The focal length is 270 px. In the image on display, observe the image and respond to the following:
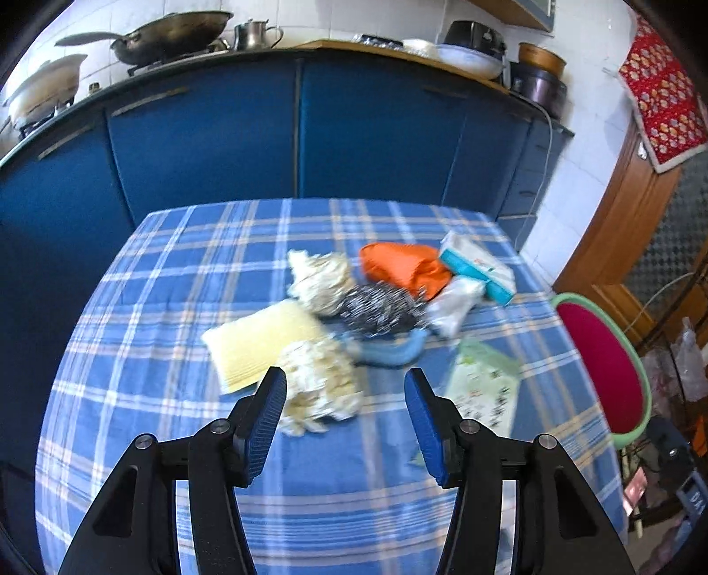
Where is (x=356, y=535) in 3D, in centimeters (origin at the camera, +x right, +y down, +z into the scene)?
(0.6, 14.2, 12.1)

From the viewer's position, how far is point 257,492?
135 millimetres

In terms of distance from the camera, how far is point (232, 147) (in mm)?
435

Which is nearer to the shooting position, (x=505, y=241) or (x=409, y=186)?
(x=505, y=241)

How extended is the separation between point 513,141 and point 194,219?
0.997m

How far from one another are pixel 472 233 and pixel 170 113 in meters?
0.549

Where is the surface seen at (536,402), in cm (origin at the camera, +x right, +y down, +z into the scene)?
(16.3, 8.7, 18.3)

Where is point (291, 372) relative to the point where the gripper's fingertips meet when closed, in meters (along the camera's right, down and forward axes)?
(-0.032, 0.005, 0.020)

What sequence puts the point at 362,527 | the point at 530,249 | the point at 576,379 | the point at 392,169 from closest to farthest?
the point at 362,527
the point at 576,379
the point at 392,169
the point at 530,249

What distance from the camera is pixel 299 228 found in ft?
1.058

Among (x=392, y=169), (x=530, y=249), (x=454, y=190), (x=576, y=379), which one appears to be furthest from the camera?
(x=530, y=249)

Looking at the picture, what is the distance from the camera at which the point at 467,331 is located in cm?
23.4

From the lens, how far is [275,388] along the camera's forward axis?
102mm

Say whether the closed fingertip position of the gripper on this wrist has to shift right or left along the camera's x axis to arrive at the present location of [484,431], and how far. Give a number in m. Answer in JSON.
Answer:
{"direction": "right", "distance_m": 0.044}

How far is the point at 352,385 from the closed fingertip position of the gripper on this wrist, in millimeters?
39

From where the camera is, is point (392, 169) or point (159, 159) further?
point (392, 169)

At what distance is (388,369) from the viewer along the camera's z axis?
8.05 inches

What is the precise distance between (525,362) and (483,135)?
76.5 cm

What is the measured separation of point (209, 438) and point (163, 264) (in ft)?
0.914

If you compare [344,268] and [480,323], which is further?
[480,323]

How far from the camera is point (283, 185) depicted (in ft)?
1.807

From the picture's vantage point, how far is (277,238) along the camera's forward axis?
30.6 centimetres

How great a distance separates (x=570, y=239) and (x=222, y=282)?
1.467 m

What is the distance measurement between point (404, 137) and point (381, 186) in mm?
147

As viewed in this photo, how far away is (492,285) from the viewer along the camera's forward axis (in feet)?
0.808

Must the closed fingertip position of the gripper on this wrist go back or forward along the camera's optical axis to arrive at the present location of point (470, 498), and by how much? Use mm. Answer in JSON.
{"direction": "back", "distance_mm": 83}

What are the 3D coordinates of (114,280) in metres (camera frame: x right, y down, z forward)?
(-0.286, -0.027, 0.244)
